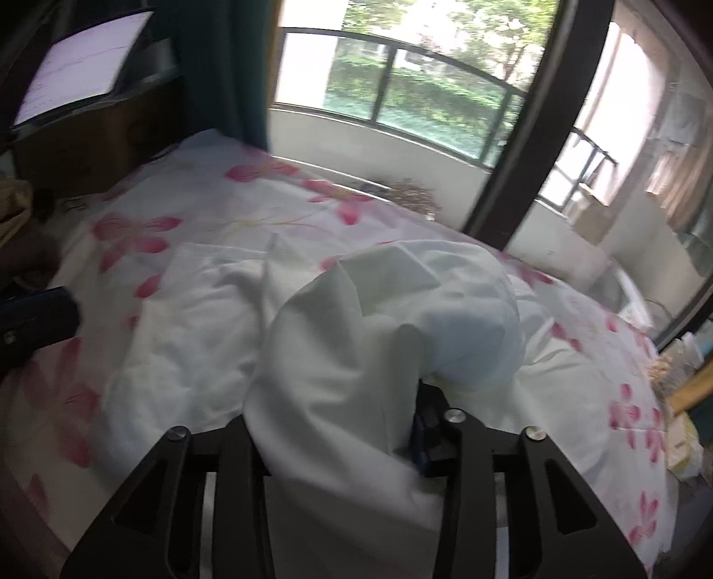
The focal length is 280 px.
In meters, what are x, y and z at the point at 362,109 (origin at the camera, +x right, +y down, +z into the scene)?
(0.052, -1.195, 1.477)

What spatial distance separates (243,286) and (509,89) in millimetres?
1832

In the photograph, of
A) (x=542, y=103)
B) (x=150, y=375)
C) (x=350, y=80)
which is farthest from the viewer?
(x=350, y=80)

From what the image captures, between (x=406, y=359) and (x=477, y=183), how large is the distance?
1768 mm

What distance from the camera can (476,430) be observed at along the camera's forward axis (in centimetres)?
7.0

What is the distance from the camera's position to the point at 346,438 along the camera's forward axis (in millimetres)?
73

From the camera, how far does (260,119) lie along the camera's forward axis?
0.965 feet

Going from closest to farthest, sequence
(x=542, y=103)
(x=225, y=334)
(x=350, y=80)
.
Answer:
(x=225, y=334) < (x=542, y=103) < (x=350, y=80)

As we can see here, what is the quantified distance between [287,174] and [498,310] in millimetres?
326

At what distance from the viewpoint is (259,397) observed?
83mm

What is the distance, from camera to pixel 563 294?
317 millimetres

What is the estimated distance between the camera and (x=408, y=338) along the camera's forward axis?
94mm

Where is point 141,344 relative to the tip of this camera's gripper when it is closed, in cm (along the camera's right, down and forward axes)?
(-14.7, -0.3, 1.5)

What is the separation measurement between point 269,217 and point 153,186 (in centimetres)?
16.1

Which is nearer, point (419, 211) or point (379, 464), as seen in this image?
point (379, 464)

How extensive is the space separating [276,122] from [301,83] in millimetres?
332

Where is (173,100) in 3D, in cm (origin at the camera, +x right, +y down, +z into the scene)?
(-27.0, -29.0, 26.1)

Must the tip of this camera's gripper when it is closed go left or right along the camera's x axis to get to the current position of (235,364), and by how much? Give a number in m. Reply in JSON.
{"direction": "left", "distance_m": 0.074}

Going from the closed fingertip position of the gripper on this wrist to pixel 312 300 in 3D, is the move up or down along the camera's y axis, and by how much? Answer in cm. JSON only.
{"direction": "up", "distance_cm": 3.4}

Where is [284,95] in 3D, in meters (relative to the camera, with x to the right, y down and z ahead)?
(-0.486, -1.389, 1.486)

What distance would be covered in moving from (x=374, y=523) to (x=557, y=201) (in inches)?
86.55

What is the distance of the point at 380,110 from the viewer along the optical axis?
57.57 inches

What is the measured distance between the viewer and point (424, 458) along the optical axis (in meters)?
0.068

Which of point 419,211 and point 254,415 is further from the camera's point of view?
point 419,211

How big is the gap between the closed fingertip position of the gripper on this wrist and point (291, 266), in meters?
0.119

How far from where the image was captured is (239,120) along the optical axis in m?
0.296
